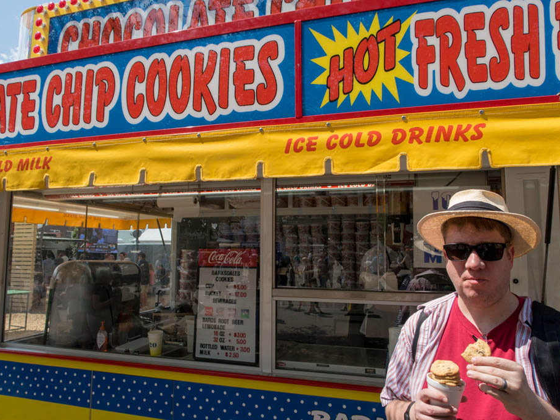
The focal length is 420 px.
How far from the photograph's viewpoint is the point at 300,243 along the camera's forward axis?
3603 millimetres

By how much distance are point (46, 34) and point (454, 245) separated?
464 cm

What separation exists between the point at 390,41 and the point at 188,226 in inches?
96.8

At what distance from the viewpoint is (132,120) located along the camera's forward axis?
3.27 metres

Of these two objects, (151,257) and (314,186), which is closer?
(314,186)

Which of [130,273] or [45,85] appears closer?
[45,85]

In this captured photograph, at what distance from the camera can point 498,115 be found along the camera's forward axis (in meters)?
2.32

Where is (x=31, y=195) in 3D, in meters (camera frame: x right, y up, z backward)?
(-2.64, 0.15, -4.38)

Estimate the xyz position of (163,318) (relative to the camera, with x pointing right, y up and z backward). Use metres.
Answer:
(-1.11, -1.04, -3.95)

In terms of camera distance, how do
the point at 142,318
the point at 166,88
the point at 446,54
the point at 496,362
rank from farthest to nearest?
the point at 142,318 > the point at 166,88 > the point at 446,54 > the point at 496,362

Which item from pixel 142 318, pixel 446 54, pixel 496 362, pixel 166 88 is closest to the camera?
pixel 496 362

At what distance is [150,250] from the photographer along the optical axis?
4.29m

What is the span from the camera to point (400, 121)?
8.12ft

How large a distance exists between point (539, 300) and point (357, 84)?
1.84m

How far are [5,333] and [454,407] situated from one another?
4.28 metres

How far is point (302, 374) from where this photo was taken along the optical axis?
9.95 feet

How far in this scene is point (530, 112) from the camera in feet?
7.47

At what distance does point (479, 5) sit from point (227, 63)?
5.56ft

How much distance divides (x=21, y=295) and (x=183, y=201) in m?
2.02

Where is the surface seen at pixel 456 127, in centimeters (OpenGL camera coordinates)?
(98, 46, -233)

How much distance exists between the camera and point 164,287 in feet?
13.3

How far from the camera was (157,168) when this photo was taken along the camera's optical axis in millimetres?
2890

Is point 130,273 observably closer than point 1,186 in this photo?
No
